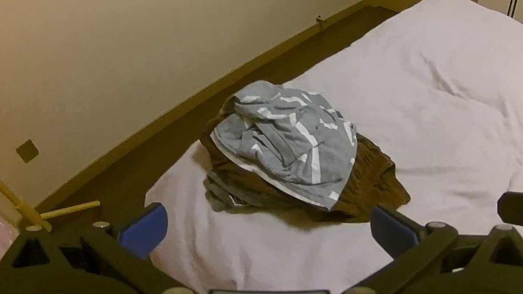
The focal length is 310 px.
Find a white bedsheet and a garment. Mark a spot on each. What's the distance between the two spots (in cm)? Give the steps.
White bedsheet: at (478, 109), depth ≈ 62.2 cm
Garment: at (286, 135), depth ≈ 46.8 cm
Difference across the image ≈ 46.7 cm
Depth difference = 62.2 - 46.8 = 15.4 cm
Straight-line distance = √(difference across the image² + depth difference²) = √(46.7² + 15.4²) = 49.2 cm
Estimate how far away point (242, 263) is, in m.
0.435
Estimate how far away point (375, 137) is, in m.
0.596
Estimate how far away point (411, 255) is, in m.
0.077
